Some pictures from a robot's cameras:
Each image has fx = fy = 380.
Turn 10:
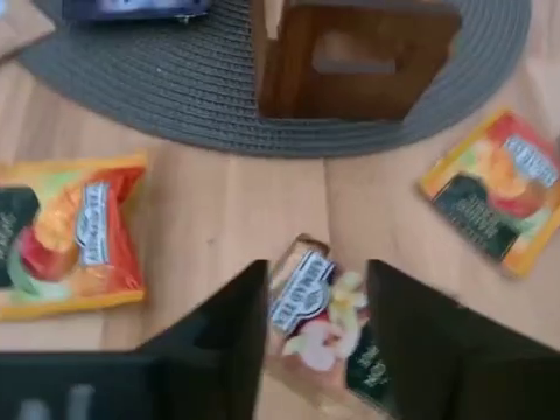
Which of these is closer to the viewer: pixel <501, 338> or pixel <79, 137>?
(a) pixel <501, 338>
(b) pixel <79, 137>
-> (a) pixel <501, 338>
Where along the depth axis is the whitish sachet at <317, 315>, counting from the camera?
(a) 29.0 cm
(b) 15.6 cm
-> (b) 15.6 cm
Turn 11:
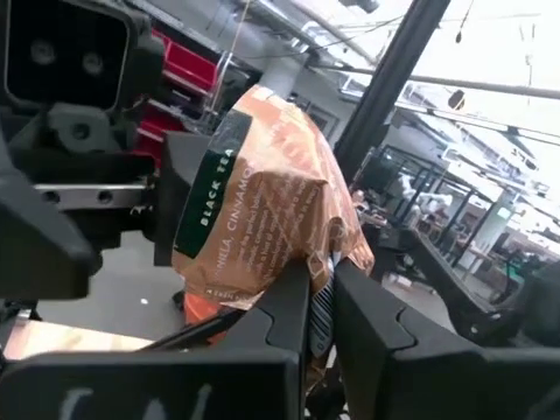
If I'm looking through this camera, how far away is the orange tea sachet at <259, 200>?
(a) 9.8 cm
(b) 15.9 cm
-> (a) 9.8 cm
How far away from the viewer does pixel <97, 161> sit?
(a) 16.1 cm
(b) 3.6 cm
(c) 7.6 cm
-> (a) 16.1 cm
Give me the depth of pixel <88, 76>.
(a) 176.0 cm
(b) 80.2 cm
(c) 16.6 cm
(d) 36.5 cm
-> (c) 16.6 cm
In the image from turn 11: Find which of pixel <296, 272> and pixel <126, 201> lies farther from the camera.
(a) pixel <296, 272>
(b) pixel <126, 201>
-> (b) pixel <126, 201>
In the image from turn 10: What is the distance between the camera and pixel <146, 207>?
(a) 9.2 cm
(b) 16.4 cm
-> (b) 16.4 cm
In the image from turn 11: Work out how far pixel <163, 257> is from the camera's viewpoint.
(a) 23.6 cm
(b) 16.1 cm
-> (b) 16.1 cm
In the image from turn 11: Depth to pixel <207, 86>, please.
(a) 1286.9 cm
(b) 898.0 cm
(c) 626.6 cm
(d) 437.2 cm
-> (d) 437.2 cm
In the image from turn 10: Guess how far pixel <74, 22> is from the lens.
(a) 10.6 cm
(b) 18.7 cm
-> (b) 18.7 cm
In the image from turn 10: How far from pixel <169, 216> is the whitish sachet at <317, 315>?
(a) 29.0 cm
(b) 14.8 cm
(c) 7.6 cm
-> (c) 7.6 cm
